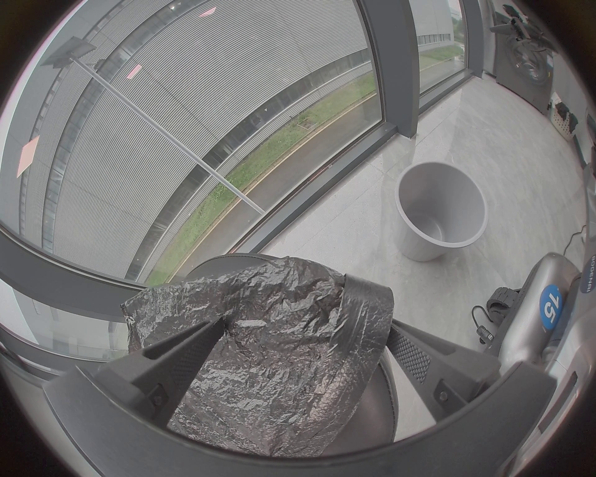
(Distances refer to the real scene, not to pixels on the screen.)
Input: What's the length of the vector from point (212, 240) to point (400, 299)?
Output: About 74.9 centimetres
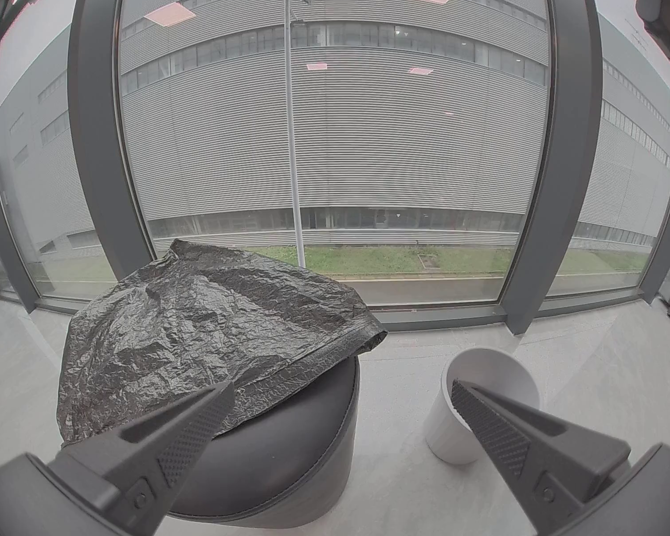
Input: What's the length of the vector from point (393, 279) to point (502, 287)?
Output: About 49.1 centimetres
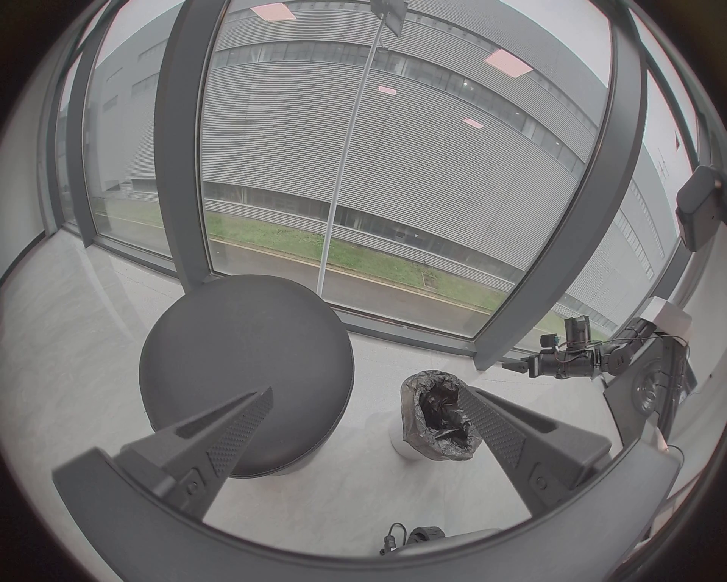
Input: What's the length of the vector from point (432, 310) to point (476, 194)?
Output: About 52.1 centimetres
